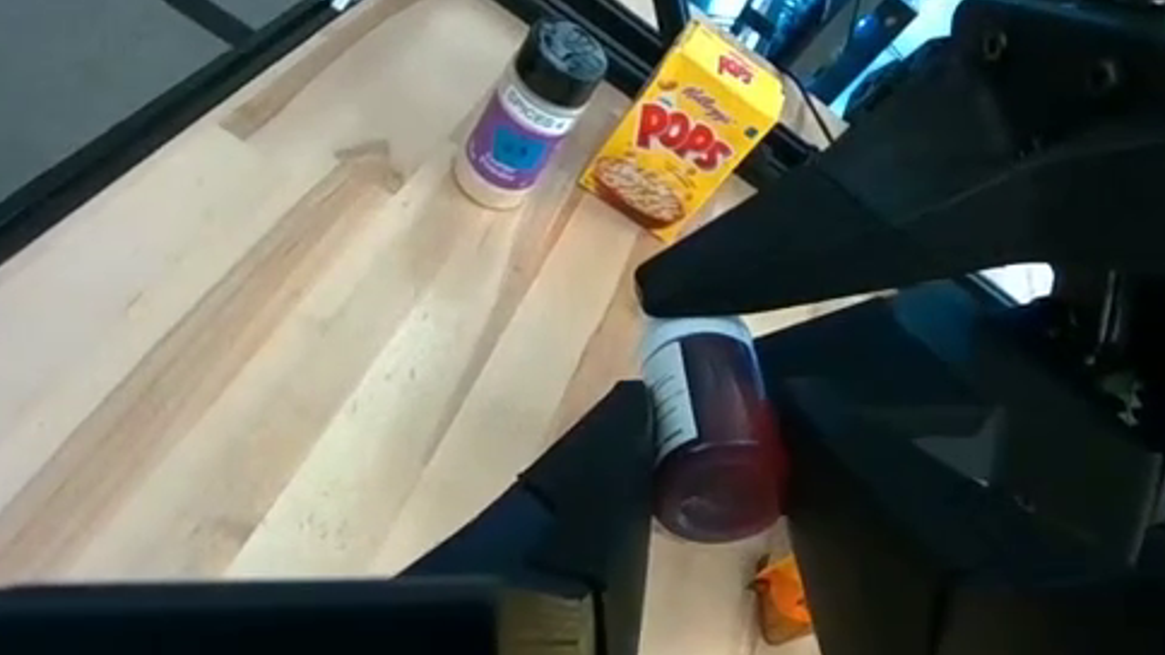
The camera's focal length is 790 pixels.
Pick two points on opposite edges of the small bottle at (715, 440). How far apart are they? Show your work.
Actual size ~ 3.1 cm
Endpoints: (705, 319), (724, 542)
Size in the image = sqrt((724 - 705)**2 + (542 - 319)**2) = 224 px
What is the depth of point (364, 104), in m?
0.454
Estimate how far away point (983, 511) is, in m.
0.069
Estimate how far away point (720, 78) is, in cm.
44.3
